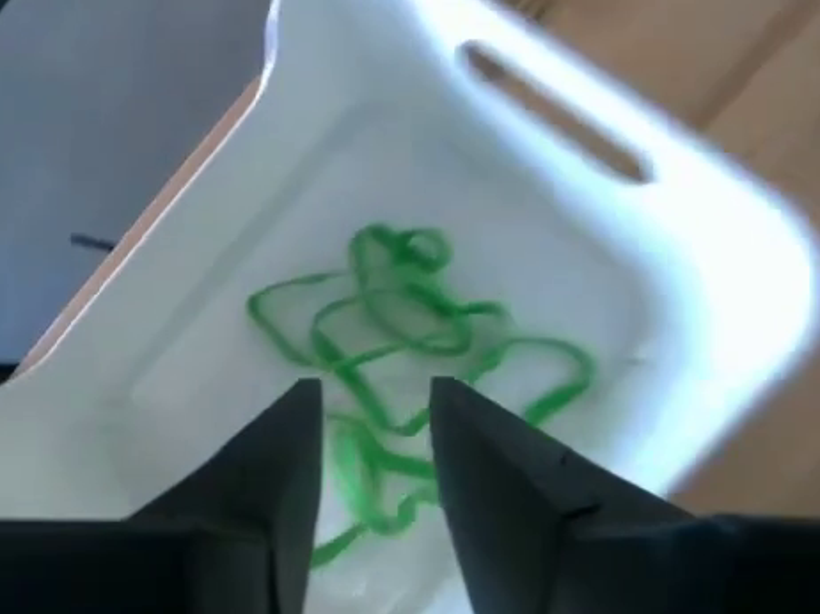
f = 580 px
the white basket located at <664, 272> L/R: Right.
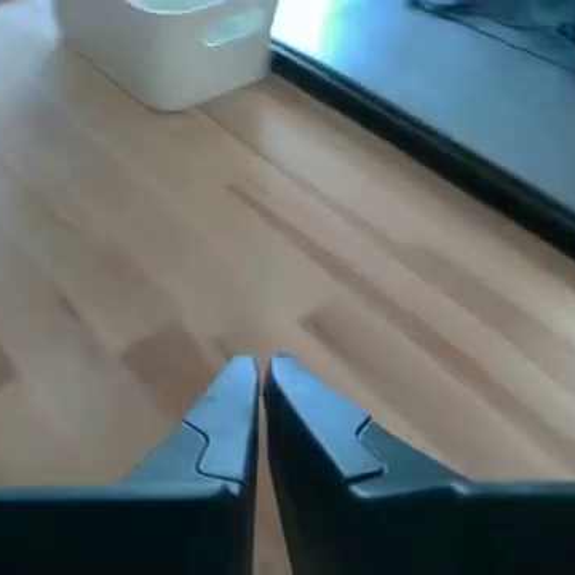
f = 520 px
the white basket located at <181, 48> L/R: Left.
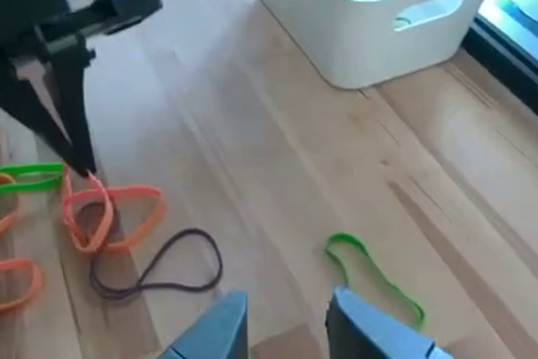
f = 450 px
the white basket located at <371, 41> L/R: Right.
